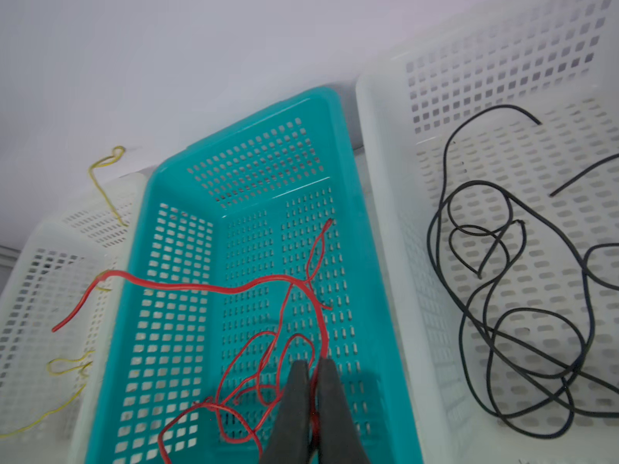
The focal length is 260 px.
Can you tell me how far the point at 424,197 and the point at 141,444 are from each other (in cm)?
35.4

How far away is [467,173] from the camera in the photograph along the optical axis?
27.4cm

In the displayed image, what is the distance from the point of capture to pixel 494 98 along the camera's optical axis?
272mm

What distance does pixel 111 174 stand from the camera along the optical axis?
1.271ft

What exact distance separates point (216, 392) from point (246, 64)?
0.337 metres

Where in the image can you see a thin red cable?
(225,289)

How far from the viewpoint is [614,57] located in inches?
9.18

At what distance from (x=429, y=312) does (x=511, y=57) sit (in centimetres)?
24.3

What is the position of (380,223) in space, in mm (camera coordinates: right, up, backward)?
(52, 6, -188)

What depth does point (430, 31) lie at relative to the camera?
238 mm

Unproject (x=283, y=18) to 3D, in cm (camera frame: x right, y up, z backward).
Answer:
(-2.4, 18.2, -23.2)

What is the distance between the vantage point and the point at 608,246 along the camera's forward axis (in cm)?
20.4

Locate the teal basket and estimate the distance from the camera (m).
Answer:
(376, 282), 0.175 m

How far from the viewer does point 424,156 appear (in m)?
0.300

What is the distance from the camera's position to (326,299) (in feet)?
0.956

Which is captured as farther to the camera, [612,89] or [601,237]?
[612,89]

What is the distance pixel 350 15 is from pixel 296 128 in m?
0.110

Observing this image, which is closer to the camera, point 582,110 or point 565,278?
point 565,278

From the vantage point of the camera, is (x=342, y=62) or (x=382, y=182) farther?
(x=342, y=62)
